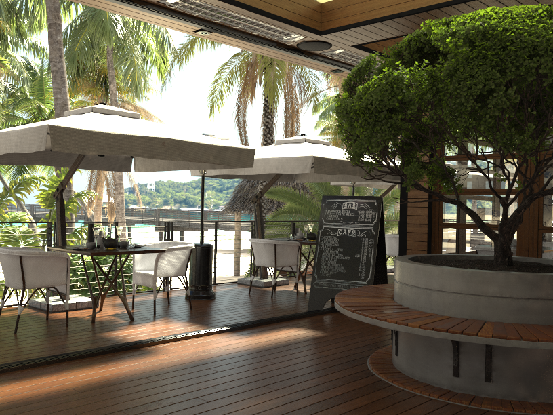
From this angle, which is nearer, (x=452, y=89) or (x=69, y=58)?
(x=452, y=89)

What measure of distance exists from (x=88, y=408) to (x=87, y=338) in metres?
1.95

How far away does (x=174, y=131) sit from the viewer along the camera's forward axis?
20.7 feet

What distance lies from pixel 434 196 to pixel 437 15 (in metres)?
3.34

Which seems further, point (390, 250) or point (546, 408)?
point (390, 250)

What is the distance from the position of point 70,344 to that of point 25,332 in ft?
2.27

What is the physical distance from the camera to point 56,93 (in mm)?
13709

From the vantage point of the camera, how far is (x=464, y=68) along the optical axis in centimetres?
351

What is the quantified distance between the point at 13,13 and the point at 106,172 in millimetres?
7517

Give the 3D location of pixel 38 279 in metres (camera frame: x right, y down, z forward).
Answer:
(-2.27, 0.68, 5.71)

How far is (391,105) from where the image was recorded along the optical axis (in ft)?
12.2

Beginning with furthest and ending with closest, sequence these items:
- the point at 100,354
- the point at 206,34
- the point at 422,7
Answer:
1. the point at 206,34
2. the point at 422,7
3. the point at 100,354

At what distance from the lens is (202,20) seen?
18.4 ft

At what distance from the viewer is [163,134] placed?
19.1 feet

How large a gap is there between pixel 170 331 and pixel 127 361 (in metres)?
1.11

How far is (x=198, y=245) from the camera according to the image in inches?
309

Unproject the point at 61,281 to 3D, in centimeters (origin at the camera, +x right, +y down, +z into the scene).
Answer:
(-212, 73, 590)

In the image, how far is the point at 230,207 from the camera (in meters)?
26.4

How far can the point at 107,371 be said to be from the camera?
441cm

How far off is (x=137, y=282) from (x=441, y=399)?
3998 mm

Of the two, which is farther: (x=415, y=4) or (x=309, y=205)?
(x=309, y=205)

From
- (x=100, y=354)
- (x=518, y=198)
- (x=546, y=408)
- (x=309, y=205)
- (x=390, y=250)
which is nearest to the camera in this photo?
(x=546, y=408)

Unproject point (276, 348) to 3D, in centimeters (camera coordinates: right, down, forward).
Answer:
(0, 124, 527)
